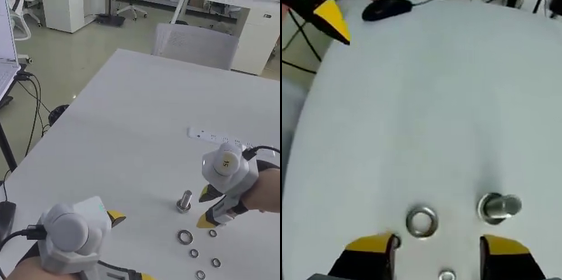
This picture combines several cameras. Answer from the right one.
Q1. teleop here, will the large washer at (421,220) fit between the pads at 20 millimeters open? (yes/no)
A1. No.

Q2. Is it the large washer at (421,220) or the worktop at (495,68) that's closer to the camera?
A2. large washer

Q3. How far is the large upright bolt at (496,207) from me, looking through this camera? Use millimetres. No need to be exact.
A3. 156

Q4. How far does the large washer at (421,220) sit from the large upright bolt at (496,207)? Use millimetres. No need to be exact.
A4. 87

